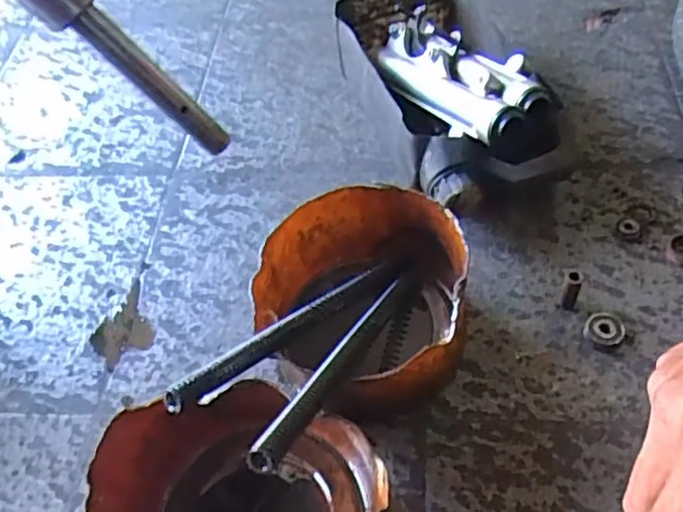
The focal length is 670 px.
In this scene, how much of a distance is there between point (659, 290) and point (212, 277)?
1.455ft

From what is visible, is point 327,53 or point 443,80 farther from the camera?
point 327,53

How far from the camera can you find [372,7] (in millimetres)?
814

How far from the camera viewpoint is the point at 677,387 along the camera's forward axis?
0.829 feet

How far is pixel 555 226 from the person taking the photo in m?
0.687

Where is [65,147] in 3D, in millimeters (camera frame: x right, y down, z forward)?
(-341, -134, 842)

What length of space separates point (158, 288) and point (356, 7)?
0.412 metres

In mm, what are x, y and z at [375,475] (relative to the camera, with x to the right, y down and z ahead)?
(23, 146, 441)

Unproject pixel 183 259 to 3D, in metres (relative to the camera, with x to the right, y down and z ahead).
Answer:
(-0.167, 0.004, 0.714)

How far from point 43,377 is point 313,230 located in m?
0.291

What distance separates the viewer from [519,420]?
0.567 metres

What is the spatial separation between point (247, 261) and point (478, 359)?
0.262 m

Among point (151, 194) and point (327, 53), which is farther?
point (327, 53)

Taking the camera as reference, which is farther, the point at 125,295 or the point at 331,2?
the point at 331,2

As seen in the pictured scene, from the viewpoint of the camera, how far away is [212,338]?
0.653 m

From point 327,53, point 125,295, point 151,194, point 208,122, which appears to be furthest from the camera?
point 327,53

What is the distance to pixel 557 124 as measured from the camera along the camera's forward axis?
0.667m

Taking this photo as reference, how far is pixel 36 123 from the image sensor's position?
86.8 cm

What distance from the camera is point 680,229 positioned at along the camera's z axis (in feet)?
2.166

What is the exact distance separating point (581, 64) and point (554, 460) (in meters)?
0.520

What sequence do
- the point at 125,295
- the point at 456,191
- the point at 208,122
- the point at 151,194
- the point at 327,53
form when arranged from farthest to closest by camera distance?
the point at 327,53, the point at 151,194, the point at 125,295, the point at 456,191, the point at 208,122

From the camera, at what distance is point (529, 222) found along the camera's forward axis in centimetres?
69.2

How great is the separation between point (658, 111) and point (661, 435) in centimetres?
61.8
